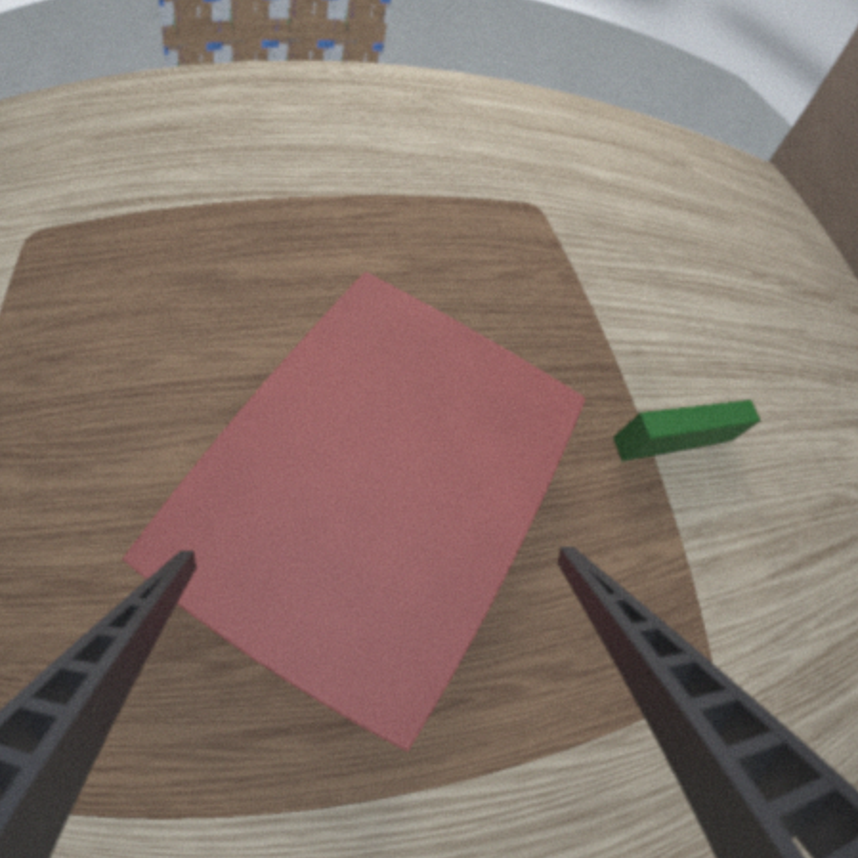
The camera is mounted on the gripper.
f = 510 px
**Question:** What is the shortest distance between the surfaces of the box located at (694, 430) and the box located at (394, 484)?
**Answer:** Around 33 mm.

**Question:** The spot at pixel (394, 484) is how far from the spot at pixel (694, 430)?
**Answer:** Around 160 mm.

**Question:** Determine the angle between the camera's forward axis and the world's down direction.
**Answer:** Around 30°.

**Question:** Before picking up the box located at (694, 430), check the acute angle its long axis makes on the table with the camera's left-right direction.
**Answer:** Around 13°.

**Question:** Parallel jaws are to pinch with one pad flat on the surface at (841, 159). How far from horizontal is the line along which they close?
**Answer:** Around 0°.

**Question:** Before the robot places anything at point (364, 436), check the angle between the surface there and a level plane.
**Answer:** Around 0°.

